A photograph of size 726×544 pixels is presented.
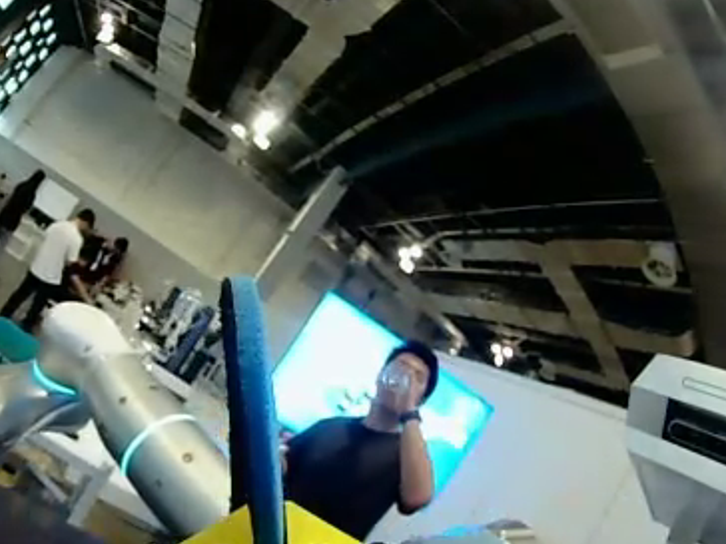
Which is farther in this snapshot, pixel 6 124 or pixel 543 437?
pixel 6 124

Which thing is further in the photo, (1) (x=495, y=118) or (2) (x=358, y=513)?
(1) (x=495, y=118)

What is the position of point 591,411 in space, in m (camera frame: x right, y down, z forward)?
(1.638, 0.867, 2.525)

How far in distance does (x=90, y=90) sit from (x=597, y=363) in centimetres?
1059.1

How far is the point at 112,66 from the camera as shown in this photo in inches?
266.19

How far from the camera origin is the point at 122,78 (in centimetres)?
689.0

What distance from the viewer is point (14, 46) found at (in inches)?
212.70

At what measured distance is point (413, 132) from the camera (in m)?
5.325

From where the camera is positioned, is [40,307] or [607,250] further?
[607,250]

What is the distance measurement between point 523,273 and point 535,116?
280.5 cm

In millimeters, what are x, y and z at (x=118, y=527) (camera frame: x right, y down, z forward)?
(-1399, 1488, 1839)

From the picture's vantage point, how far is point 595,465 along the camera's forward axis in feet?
7.166

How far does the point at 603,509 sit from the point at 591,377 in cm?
525.0

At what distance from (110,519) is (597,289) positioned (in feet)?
19.503

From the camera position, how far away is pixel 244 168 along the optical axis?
772.0cm

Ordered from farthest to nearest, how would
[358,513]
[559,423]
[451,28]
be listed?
[451,28] > [559,423] > [358,513]

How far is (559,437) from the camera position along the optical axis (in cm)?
260.3

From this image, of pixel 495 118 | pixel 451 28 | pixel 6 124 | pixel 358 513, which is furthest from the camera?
pixel 6 124

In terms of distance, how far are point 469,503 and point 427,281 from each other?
544.1 cm

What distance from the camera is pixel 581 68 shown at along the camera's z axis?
10.555ft

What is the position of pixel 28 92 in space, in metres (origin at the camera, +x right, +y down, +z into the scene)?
(-6.314, -4.061, 5.998)

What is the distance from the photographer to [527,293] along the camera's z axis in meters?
6.576

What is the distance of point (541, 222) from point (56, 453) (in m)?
5.392
